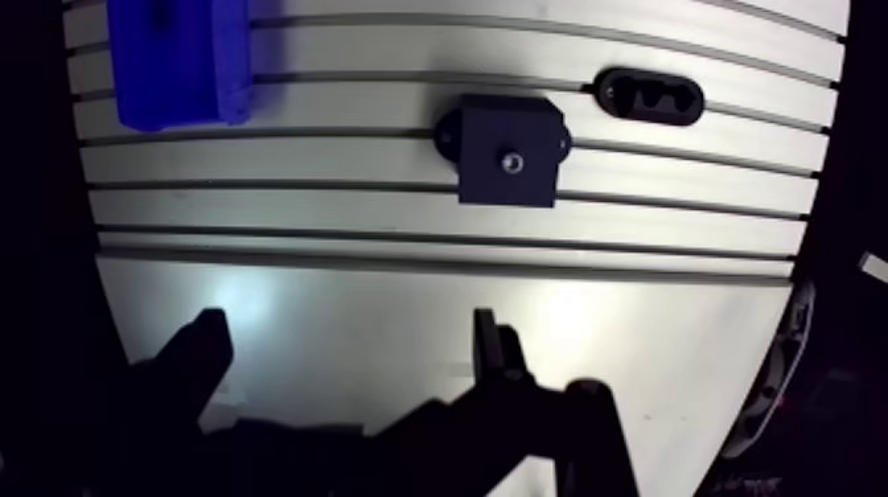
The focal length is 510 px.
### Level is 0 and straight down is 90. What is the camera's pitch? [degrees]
66

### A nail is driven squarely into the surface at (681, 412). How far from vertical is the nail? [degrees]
0

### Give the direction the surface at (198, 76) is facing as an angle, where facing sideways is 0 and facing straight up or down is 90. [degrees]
85

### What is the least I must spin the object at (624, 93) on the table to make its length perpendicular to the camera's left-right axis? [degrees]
89

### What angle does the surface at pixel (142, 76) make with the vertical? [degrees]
2

